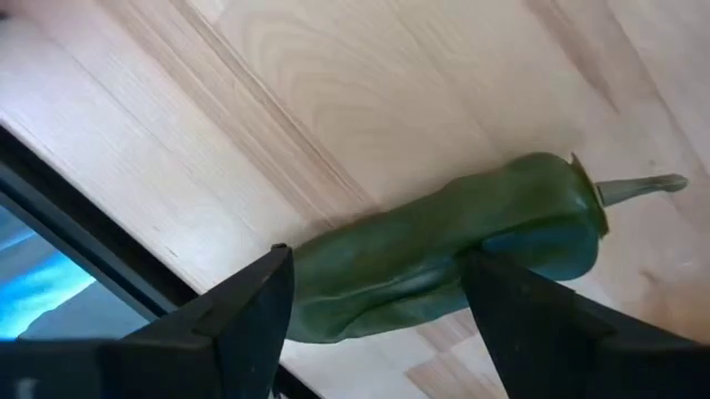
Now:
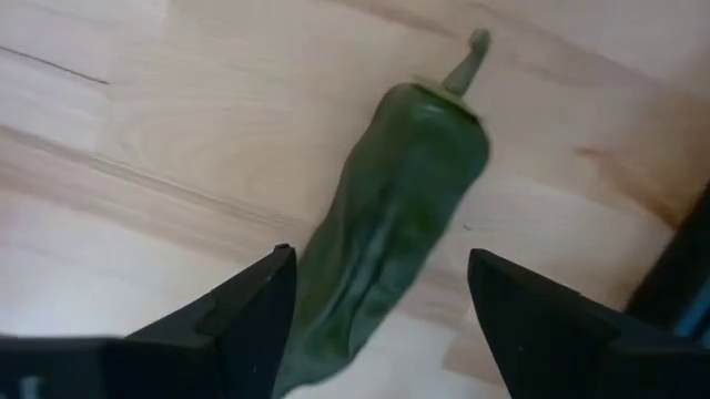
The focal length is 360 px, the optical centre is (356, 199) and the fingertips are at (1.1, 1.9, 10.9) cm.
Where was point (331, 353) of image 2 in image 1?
[324, 326]
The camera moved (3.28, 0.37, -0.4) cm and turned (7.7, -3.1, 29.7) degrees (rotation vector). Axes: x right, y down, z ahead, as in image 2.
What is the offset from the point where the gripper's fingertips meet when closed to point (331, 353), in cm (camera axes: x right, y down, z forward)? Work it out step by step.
In image 1: (324, 326)
Lens distortion: small
Without the rotation = (324, 326) rotated by (-7.7, 3.1, -29.7) degrees = (425, 376)
Disparity in x = 425 − 331 = 94 px
Pixels from centre = 425 − 356 = 69 px
Depth = (focal length × move right − pixels from centre × move ahead) ÷ disparity = (360 × 3.28 − 69 × (-0.4)) ÷ 94 = (1180.8 − (-27.6)) ÷ 94 = 1208.4 ÷ 94 = 12.9 cm
Right of the camera = (x − centre x) × depth ÷ focal length = (331 − 356) × 12.9 ÷ 360 = -0.9 cm
Down from the camera = (y − centre y) × depth ÷ focal length = (353 − 199) × 12.9 ÷ 360 = 5.5 cm
From the fingertips = (right, down, depth) − fingertips = (-0.9, 5.5, 12.9) − (1.1, 1.9, 10.9) = (-2.0, 3.6, 2.0) cm
Would closing now pinch that exact spot? no
